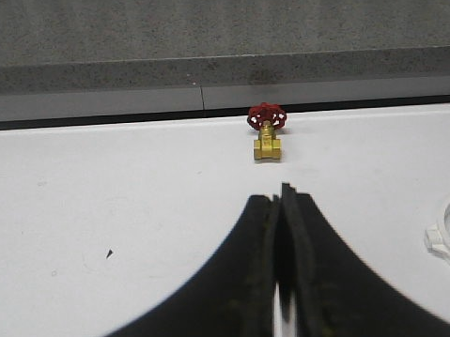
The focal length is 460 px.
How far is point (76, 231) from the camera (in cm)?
47.9
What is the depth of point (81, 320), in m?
0.397
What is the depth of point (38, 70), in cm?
58.1
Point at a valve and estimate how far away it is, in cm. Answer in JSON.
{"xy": [268, 118], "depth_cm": 59.4}
